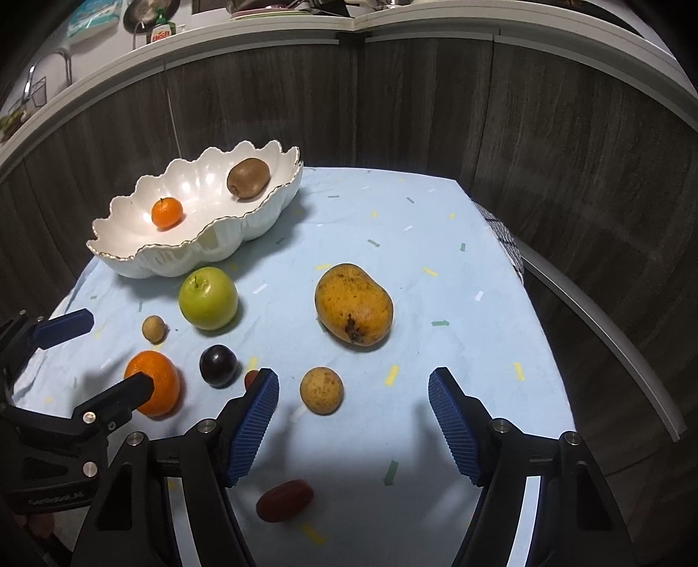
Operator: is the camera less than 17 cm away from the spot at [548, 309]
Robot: no
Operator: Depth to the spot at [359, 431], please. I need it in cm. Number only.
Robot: 14.4
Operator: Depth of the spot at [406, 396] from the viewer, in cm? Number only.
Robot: 15.8
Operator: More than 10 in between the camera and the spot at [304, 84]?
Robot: yes
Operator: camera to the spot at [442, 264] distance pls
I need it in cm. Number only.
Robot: 24.5
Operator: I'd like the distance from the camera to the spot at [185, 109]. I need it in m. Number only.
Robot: 0.365
